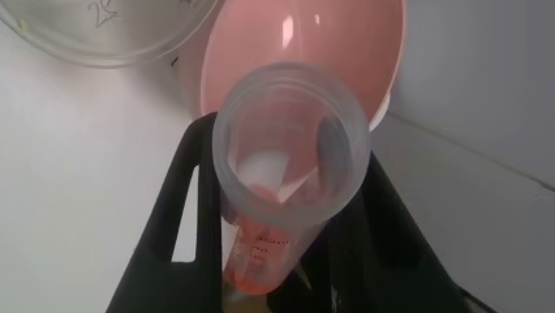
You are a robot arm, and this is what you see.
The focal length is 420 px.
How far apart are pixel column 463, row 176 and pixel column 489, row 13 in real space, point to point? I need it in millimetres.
185 millimetres

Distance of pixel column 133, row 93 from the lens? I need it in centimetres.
25.1 centimetres

